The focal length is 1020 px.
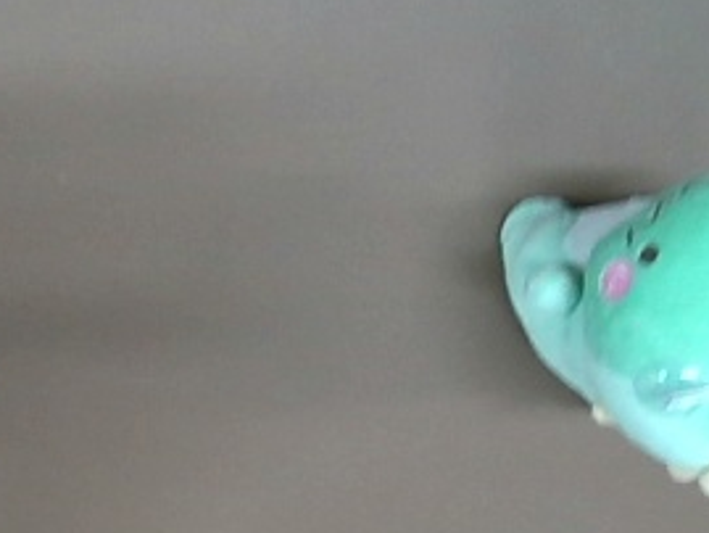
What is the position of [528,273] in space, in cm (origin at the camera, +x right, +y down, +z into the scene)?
(8.3, 0.4, 52.4)

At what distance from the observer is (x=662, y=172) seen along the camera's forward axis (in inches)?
22.96

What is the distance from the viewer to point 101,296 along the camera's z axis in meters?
0.57

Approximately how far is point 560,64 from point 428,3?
0.08m

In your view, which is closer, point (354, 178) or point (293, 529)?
point (354, 178)

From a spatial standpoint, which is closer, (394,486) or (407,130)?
(407,130)

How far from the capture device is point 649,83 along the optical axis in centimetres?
56.8

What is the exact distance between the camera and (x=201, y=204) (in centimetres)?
56.1

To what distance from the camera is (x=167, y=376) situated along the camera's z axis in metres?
0.59

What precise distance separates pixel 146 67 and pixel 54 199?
88mm

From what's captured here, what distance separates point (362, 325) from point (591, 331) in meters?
0.16

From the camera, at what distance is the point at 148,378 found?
588 mm

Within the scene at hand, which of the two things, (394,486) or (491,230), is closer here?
(491,230)

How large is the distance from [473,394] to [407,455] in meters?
0.05

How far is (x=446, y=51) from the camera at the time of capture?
0.55m

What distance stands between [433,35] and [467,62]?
0.02 meters

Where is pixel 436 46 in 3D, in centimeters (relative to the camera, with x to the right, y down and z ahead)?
(3.9, -11.2, 55.1)

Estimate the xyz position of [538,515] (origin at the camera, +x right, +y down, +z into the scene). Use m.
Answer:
(0.112, 0.153, 0.639)

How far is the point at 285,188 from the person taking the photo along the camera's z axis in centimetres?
56.4

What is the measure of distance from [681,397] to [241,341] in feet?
0.81

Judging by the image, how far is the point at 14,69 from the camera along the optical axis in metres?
0.53
